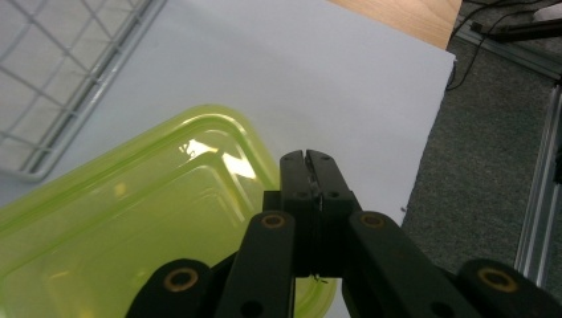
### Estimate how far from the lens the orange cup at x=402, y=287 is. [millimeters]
No orange cup in view

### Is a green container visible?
Yes

